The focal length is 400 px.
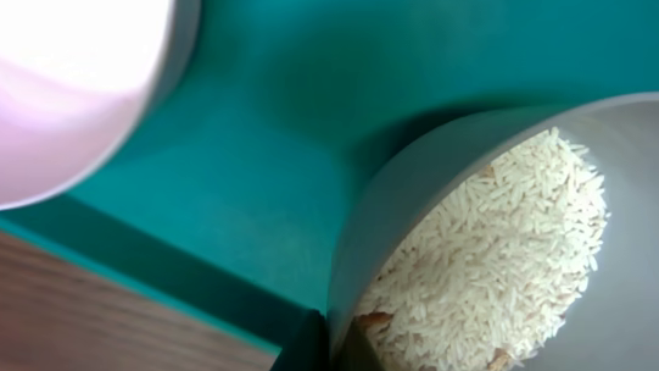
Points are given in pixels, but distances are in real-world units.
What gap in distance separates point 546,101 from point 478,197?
0.04 m

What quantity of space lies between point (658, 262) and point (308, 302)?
0.12 metres

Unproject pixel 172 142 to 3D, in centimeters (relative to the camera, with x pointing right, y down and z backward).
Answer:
(-5.5, -1.5, -13.8)

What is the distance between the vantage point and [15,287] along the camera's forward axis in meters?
0.16

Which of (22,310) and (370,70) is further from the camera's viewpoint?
(22,310)

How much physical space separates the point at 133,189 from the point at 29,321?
3.35 inches

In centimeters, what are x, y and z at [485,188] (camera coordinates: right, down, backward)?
(4.9, 0.1, -12.5)

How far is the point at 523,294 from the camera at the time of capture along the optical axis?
0.14 metres

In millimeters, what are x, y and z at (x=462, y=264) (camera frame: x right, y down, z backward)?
(44, 26, -131)

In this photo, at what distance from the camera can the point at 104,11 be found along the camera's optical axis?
123mm

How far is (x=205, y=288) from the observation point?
0.14 m

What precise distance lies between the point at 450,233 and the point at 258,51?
8.5cm

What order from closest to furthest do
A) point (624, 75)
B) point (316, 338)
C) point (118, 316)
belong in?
point (316, 338) → point (624, 75) → point (118, 316)

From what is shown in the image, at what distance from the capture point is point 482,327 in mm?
135

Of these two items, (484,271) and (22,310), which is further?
(22,310)

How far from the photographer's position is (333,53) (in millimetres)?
127

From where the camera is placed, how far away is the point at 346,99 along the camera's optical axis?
131 millimetres

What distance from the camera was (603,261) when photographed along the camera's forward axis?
132 millimetres

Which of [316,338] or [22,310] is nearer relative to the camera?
[316,338]

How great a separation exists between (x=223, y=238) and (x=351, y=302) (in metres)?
0.08

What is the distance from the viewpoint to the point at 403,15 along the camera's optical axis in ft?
0.40

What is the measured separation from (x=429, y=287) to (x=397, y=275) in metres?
0.01

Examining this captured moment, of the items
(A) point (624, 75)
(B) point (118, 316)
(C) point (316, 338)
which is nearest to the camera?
(C) point (316, 338)
